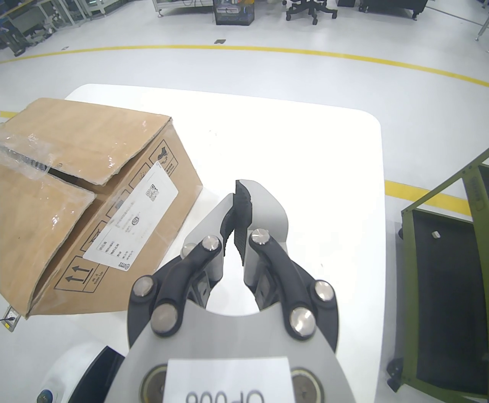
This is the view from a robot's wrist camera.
<question>Would it be wrong to say the box near (x=99, y=188) is in the right half of the picture?</question>
<answer>Yes.</answer>
<question>To look directly at the box near (x=99, y=188), should a person sharing the camera's viewpoint turn left or right?</question>
<answer>Left.</answer>
